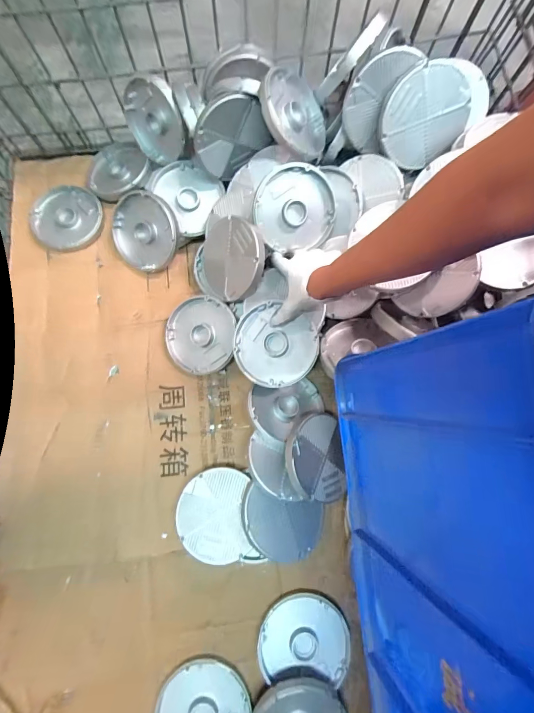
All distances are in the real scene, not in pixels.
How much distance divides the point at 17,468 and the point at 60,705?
0.36 meters

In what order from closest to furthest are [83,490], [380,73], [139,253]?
[380,73], [83,490], [139,253]

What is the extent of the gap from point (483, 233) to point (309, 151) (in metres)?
0.39

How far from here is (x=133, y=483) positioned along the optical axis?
23.00 inches

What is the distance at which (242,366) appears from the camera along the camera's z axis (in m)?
0.58

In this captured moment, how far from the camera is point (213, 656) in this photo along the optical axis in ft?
1.74

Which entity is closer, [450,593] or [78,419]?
[450,593]

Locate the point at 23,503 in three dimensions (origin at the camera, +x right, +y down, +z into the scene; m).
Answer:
(-0.410, 0.249, 0.575)

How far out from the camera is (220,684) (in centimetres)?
51.6

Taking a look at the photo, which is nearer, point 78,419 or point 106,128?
point 78,419

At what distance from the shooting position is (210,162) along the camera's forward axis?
1.991 ft

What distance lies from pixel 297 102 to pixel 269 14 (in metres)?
0.23

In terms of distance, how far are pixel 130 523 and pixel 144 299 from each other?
40.0cm

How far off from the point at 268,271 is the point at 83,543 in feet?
1.78

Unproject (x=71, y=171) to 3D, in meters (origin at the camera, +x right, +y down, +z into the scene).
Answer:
(-0.412, -0.390, 0.718)

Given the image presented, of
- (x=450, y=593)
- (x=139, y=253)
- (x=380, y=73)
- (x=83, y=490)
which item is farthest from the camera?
(x=139, y=253)

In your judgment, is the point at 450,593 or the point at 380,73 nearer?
the point at 450,593

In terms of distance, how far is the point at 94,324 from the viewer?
655 mm

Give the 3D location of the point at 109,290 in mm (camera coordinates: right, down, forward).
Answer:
(-313, -130, 674)

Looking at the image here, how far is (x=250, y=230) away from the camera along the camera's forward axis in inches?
21.49

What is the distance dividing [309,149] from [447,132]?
22.6cm

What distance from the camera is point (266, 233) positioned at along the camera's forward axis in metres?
0.57

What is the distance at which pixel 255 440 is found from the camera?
1.822ft
